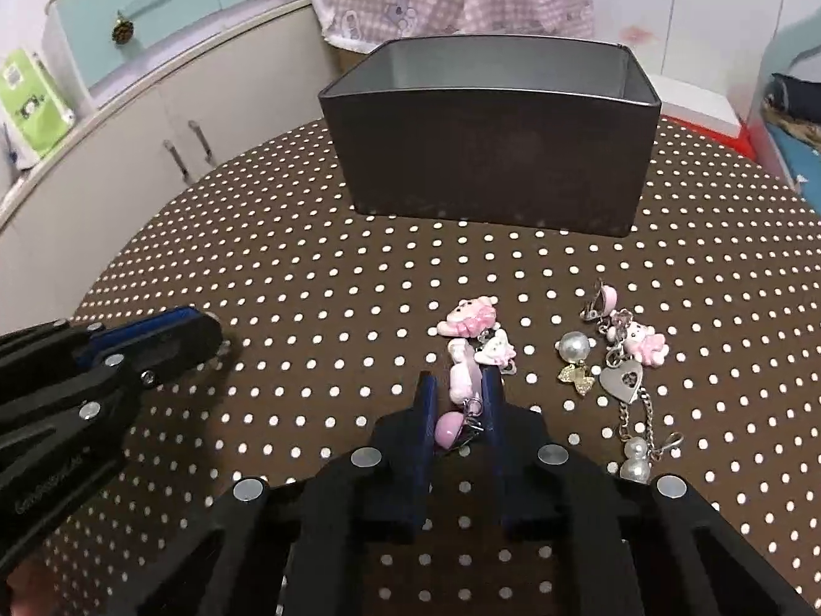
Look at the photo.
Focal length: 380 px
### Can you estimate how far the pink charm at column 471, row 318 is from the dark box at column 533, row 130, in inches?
3.0 in.

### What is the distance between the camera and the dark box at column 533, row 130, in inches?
5.4 in.

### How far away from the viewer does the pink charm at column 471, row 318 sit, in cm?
13.8 cm.

